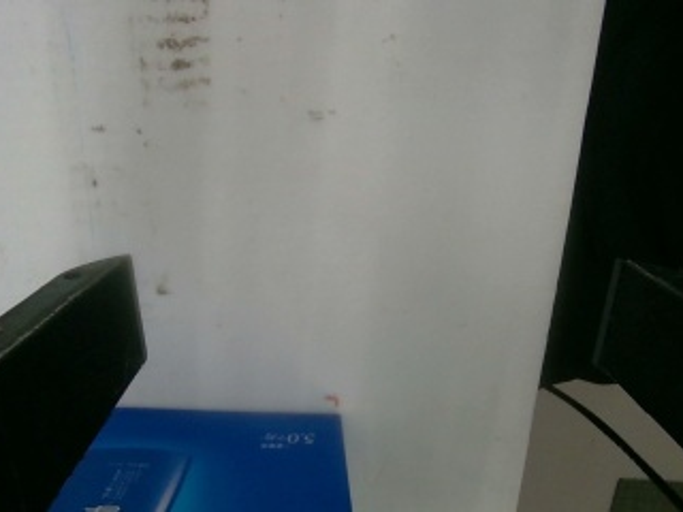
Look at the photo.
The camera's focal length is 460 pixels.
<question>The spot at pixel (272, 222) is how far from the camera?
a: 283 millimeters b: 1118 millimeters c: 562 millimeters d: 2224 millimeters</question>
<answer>a: 283 millimeters</answer>
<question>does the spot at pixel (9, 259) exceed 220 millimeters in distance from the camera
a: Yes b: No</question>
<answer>a: Yes</answer>
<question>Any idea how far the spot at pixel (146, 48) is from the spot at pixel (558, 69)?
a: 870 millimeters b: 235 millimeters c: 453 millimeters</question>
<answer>b: 235 millimeters</answer>
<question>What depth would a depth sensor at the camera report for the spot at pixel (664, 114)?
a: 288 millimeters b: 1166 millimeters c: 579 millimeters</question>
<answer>a: 288 millimeters</answer>
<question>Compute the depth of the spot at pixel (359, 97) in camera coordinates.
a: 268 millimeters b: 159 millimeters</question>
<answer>a: 268 millimeters</answer>
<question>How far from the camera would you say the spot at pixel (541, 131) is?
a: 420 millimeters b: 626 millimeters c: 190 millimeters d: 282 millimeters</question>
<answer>d: 282 millimeters</answer>
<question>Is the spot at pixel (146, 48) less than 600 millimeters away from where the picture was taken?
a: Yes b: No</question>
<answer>a: Yes</answer>
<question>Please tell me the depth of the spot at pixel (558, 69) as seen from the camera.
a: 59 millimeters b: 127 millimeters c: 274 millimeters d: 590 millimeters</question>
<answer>c: 274 millimeters</answer>
